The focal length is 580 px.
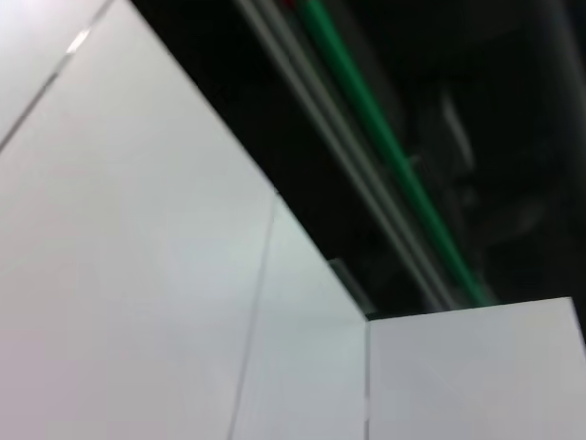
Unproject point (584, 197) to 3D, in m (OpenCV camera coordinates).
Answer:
(1.556, -0.119, 3.154)

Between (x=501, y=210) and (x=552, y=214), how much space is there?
0.904 ft

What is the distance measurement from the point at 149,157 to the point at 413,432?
2.225ft

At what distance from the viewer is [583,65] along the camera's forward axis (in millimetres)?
2699

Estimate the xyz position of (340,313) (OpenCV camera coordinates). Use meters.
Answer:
(0.091, 0.182, 1.122)

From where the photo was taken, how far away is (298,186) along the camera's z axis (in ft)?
9.263

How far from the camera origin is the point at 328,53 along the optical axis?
2426 millimetres

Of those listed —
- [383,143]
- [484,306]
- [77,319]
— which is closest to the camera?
[77,319]

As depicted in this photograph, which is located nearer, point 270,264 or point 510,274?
point 270,264

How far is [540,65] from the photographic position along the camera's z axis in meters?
2.648

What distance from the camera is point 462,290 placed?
3126 millimetres

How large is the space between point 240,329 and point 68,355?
0.970ft

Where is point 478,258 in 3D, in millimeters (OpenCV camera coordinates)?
(1118, 234, 3542)

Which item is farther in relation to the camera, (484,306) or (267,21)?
(484,306)

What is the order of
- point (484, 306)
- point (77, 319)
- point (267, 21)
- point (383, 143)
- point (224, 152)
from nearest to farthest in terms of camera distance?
point (77, 319)
point (224, 152)
point (267, 21)
point (383, 143)
point (484, 306)

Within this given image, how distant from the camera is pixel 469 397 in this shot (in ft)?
3.429

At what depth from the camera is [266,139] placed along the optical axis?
2.645m

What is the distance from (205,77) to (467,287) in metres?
1.732

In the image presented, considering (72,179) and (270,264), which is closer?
(72,179)

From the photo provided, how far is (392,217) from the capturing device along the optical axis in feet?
9.244

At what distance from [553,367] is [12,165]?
93.1 cm

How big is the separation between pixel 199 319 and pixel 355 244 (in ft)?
7.978

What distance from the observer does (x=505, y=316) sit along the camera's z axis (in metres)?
1.148
